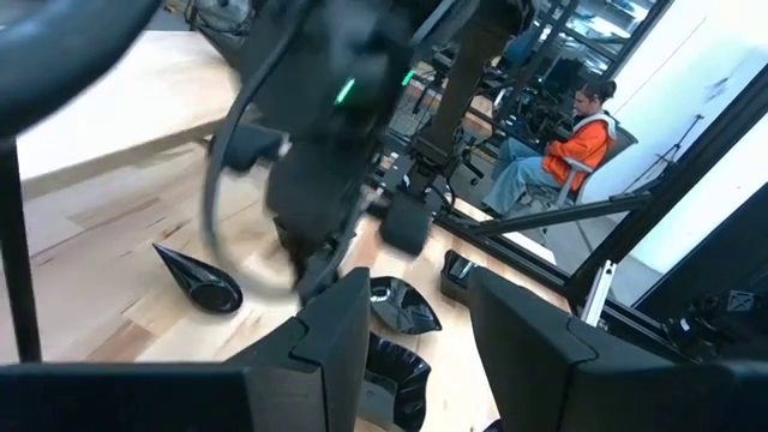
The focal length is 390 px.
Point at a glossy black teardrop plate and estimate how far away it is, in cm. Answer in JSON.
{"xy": [211, 289], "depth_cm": 37.0}
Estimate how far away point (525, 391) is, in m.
0.074
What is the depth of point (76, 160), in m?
0.227
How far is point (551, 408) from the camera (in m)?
0.064
